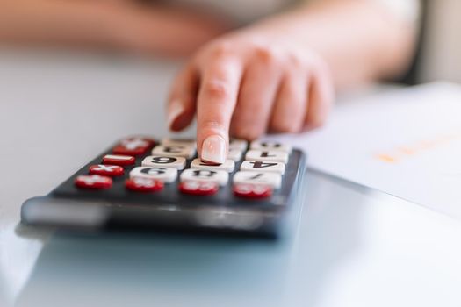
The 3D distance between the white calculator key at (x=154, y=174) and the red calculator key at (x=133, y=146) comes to 5 centimeters.
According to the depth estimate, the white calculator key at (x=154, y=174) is 33 centimeters from the camera.
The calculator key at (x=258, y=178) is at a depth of 33 centimeters.
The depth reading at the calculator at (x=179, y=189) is 32 centimeters.
